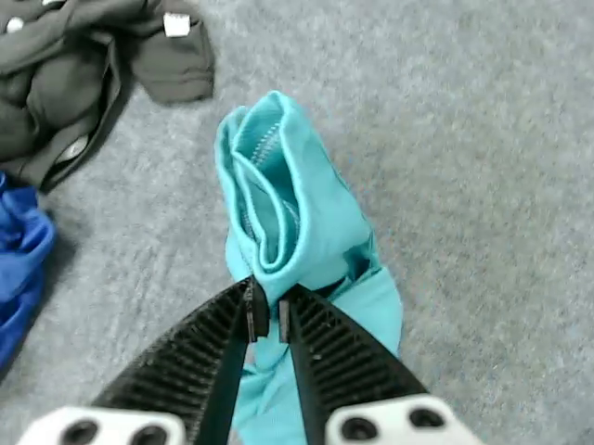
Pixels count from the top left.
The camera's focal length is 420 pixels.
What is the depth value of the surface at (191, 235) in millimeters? roughly 282 millimeters
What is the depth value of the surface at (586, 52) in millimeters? roughly 308 millimeters
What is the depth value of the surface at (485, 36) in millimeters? roughly 303 millimeters
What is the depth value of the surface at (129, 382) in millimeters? roughly 86 millimeters
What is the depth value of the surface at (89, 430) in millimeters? roughly 72 millimeters
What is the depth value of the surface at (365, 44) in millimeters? roughly 297 millimeters
